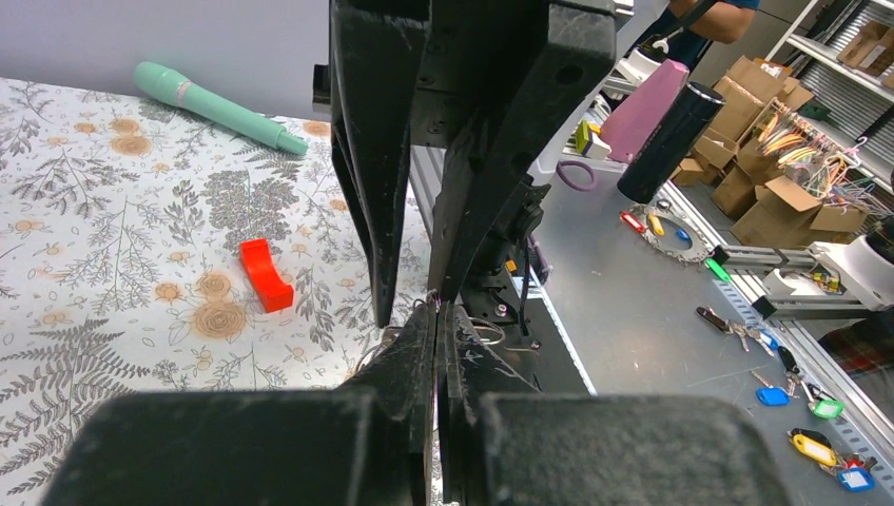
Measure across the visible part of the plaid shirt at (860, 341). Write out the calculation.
True size ≈ 8.6 cm
Edge pixels: (856, 323), (868, 374)
Apparent size = sqrt((868 - 856)^2 + (374 - 323)^2) = 52 px
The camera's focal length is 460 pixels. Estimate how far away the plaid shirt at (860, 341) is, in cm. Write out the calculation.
Distance from the camera = focal length * true size / apparent size = 460 * 8.6 / 52 = 76.1 cm
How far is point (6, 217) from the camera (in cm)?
41.6
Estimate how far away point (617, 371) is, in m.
0.518
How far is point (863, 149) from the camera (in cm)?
314.2
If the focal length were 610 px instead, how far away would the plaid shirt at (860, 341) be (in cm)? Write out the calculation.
Distance from the camera = focal length * true size / apparent size = 610 * 8.6 / 52 = 100.9 cm
